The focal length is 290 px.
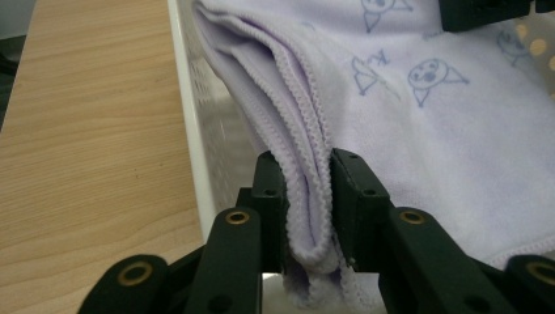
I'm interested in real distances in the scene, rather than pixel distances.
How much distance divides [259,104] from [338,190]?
41 mm

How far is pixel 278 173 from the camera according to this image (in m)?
0.089

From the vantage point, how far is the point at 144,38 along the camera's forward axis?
299 mm

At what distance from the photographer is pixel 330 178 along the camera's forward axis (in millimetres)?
93

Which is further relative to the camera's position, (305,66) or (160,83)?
(160,83)

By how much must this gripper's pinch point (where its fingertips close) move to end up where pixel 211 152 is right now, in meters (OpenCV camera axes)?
(-0.039, -0.010, 0.012)

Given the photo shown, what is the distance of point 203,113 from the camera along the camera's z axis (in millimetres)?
148

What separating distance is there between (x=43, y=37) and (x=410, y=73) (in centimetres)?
36.7

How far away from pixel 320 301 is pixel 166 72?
0.249 meters

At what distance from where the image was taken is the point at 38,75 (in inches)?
10.73

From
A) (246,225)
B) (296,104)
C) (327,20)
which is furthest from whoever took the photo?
(327,20)

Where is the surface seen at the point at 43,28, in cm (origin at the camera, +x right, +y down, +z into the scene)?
(-26.0, -14.3, 31.3)

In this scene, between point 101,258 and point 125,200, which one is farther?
point 125,200

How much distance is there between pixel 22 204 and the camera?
20.0 centimetres

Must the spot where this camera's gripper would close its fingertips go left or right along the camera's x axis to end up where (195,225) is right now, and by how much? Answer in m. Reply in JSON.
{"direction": "left", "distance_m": 0.064}

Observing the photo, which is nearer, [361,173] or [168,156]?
[361,173]

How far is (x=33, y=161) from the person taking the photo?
0.219 meters

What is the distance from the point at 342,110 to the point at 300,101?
38 mm

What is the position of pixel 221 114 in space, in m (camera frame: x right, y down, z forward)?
(-0.045, -0.035, 0.230)

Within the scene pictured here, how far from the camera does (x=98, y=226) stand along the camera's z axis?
0.190 meters

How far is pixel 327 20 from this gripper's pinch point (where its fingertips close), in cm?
11.1

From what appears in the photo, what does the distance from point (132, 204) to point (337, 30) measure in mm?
178

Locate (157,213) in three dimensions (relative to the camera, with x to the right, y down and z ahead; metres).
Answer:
(-0.082, 0.039, 0.193)

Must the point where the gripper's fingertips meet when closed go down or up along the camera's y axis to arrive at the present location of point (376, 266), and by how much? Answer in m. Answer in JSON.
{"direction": "down", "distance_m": 0.023}

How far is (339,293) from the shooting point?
0.302 feet

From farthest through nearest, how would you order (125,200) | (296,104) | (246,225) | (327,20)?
(125,200)
(327,20)
(296,104)
(246,225)

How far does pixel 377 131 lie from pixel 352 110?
0.015 metres
